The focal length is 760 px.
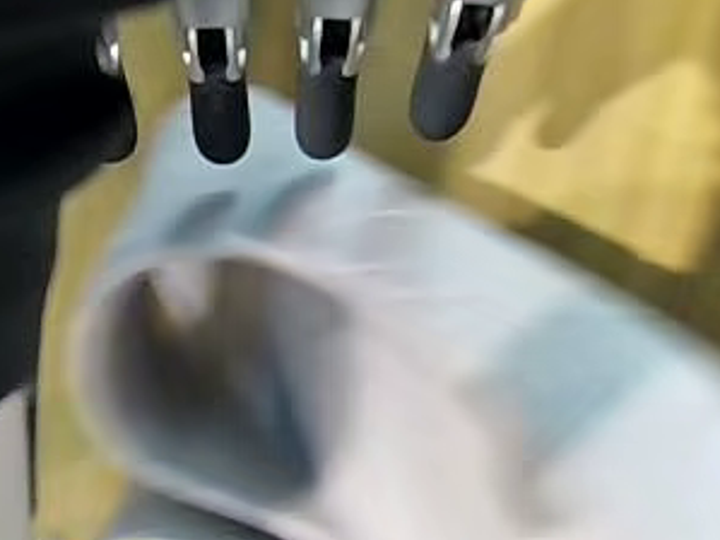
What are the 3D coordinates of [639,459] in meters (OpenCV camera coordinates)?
(0.055, 0.039, 0.170)

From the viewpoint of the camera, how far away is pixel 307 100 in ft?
0.592

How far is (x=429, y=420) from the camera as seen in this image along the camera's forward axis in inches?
7.01

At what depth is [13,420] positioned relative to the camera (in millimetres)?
62

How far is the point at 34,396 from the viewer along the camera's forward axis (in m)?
0.066

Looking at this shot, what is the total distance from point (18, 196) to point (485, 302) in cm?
14.0

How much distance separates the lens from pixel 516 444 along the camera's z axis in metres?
0.173

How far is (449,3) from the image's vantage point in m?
0.150

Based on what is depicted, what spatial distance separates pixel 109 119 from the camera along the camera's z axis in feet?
0.189

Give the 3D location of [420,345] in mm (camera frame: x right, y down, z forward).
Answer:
(13, 17, 179)

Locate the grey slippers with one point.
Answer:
(458, 509)

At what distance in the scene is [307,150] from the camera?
0.633 ft
